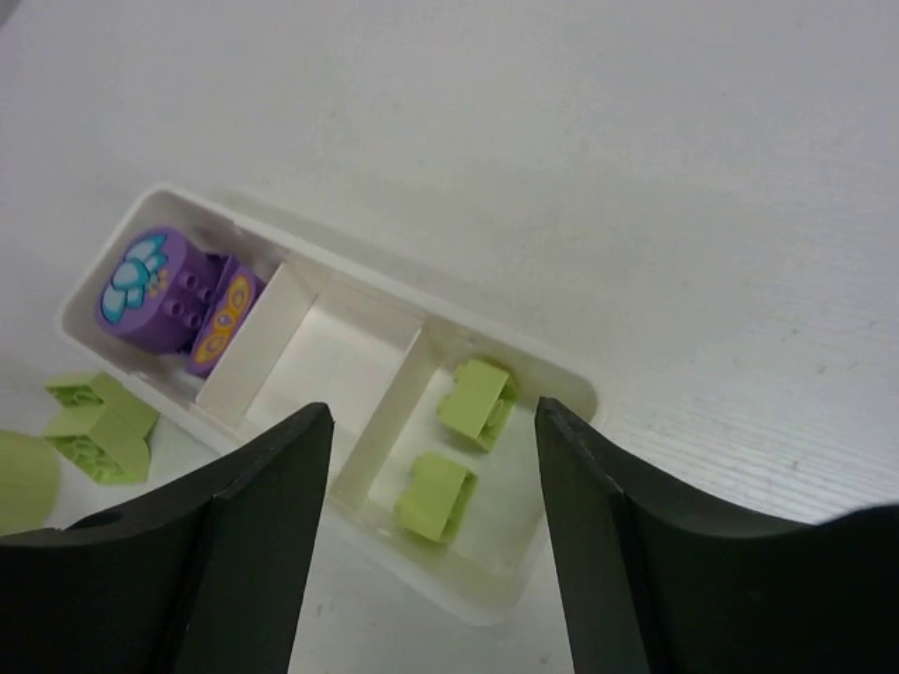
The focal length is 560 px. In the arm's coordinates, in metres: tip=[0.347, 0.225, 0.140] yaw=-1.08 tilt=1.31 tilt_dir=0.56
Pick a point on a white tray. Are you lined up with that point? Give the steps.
White tray: at (335, 333)
Going straight down, the gripper lands at: (508, 484)
Error right in the image: about -0.089 m
Error up in the image: about 0.085 m
Image right, in the arm's axes = (cos(yaw), sin(yaw)) = (cos(-1.08), sin(-1.08)) = (0.471, -0.882)
Image up, in the arm's axes = (-sin(yaw), cos(yaw)) = (0.882, 0.471)
Move = error right * image right + error up * image up = -0.089 * (0.471, -0.882) + 0.085 * (0.882, 0.471) = (0.033, 0.119) m
Target = tip + move = (0.347, 0.225) + (0.033, 0.119) = (0.380, 0.344) m
Distance to move = sqrt(0.033^2 + 0.119^2) = 0.123 m
Lined up (within 0.02 m)? 0.123 >= 0.02, so no
